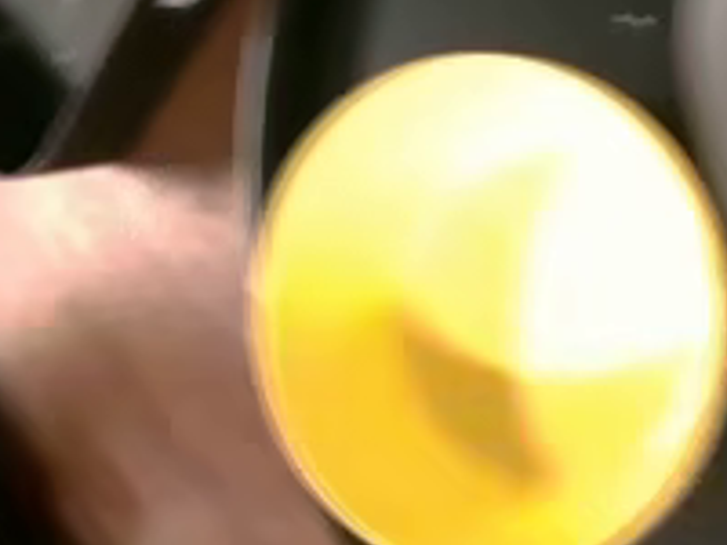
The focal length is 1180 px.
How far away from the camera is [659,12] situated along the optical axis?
0.29 metres

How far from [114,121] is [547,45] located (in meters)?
0.15

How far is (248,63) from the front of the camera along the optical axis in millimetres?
372

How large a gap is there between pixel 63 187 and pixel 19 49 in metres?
0.06

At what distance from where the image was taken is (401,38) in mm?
339

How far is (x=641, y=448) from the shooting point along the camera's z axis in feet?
0.91

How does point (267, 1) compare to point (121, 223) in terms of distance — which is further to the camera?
point (121, 223)

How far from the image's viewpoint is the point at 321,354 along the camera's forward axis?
308 mm

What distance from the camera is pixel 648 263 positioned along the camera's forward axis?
0.29m

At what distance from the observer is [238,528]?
14.76 inches

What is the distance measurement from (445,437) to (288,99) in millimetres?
110

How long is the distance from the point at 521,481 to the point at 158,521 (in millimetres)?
143

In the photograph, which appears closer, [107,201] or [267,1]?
[267,1]

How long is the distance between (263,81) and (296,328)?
0.08 metres

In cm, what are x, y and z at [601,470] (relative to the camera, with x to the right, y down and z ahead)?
(5.9, 4.9, 29.1)

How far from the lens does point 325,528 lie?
1.168 feet

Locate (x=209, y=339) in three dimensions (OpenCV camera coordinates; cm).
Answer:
(-4.9, 2.2, 38.2)

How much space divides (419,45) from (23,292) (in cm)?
18.4

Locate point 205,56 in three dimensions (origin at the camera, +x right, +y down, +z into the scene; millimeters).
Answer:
(-50, -69, 382)

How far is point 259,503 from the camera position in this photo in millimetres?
370
